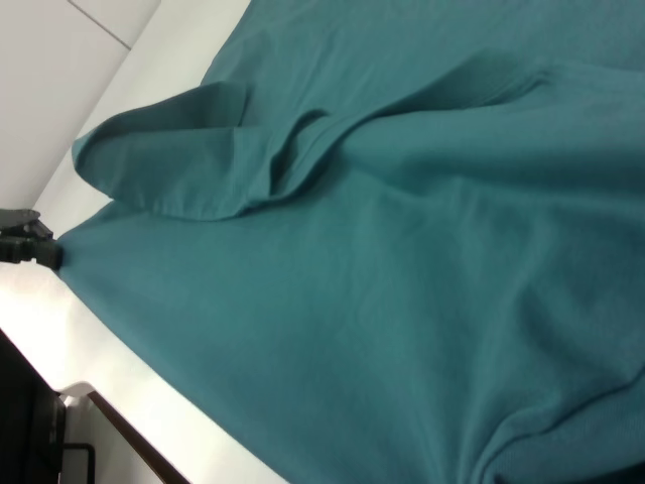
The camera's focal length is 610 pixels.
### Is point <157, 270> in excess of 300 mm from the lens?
Yes.

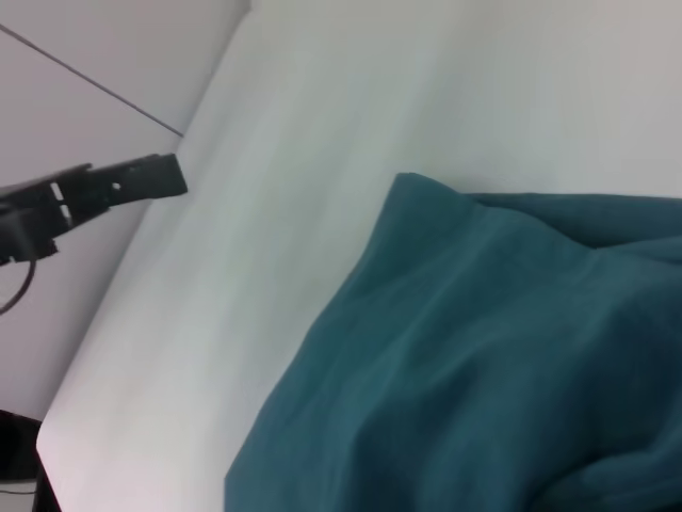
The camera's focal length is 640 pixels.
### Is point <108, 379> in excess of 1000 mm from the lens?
No.

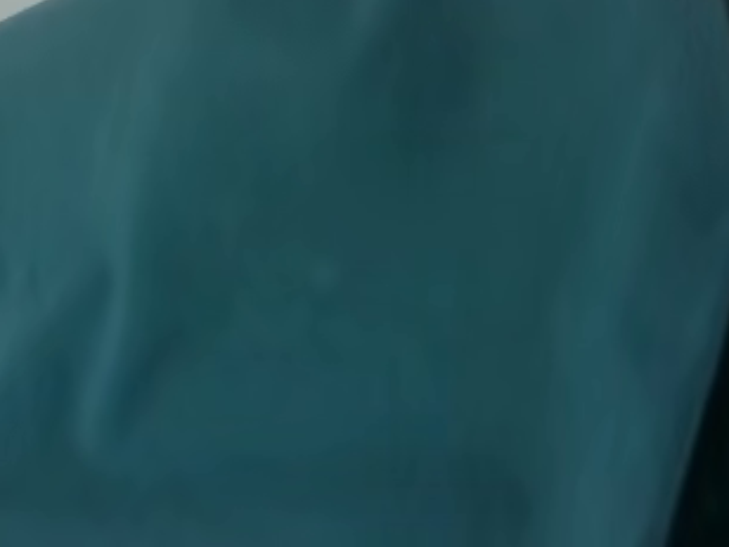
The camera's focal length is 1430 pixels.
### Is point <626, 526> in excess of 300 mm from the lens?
No.

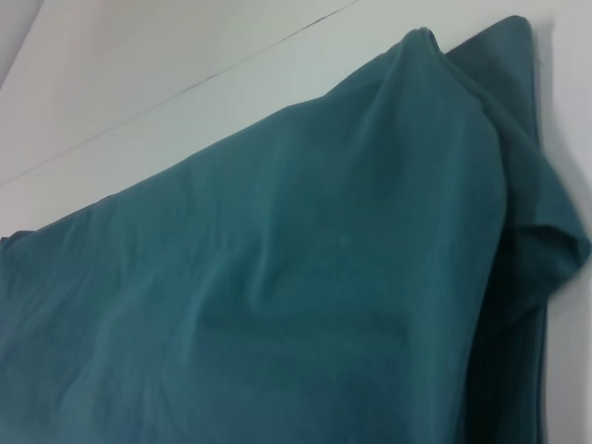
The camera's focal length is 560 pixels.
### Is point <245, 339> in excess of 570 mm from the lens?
No.

